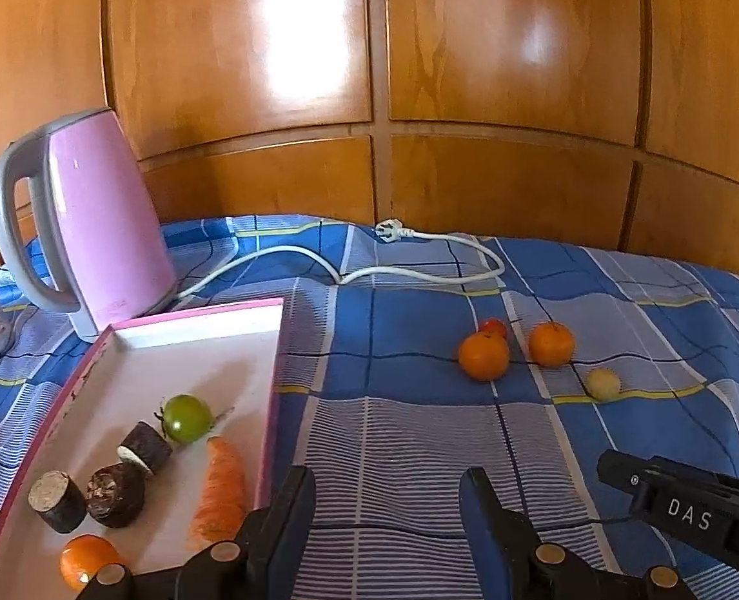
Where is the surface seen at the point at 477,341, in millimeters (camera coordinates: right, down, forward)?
(80, 30, 287)

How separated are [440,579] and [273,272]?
35.1cm

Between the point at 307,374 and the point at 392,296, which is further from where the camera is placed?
the point at 392,296

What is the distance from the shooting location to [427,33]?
420mm

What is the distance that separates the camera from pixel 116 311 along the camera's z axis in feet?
1.151

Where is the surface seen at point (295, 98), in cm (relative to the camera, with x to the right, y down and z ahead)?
(-9.6, -26.8, 46.7)

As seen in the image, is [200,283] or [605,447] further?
[200,283]

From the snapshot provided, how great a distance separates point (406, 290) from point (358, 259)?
3.97 inches

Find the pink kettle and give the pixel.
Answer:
(98, 220)

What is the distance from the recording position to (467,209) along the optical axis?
0.536 m

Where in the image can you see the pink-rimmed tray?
[266,385]

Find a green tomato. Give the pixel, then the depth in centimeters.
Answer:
[187, 417], 22.3 centimeters

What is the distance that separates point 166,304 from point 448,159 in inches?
15.46

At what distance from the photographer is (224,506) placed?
0.537 ft

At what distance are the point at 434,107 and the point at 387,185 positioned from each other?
12.6 centimetres

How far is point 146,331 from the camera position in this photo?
13.06 inches

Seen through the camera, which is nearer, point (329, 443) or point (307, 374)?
point (329, 443)

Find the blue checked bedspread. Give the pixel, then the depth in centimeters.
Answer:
[407, 438], 23.7 centimeters

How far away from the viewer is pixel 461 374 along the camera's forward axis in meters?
0.294

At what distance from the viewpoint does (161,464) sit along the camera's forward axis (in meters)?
0.202

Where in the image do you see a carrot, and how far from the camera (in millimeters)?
(219,495), 170 millimeters

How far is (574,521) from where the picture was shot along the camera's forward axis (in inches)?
6.78
